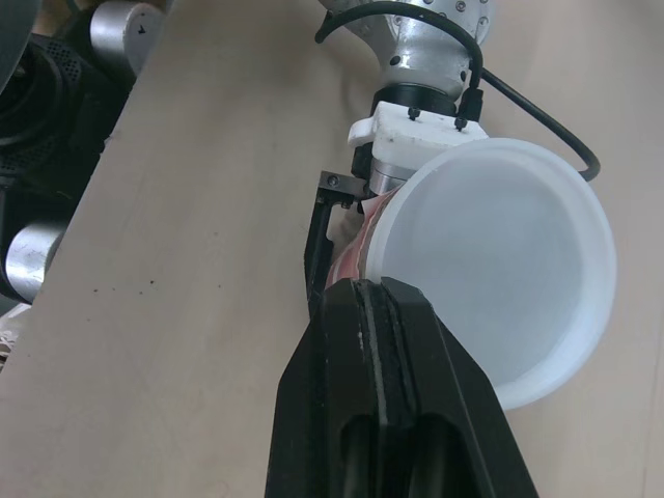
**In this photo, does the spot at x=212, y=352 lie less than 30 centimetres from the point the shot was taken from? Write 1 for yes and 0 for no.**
1

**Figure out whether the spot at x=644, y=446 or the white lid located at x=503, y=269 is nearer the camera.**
white lid located at x=503, y=269

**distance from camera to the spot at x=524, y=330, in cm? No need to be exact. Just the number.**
12

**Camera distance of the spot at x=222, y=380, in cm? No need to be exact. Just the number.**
24

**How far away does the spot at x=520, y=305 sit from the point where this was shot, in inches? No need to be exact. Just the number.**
5

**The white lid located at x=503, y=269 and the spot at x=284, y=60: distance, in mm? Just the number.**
225

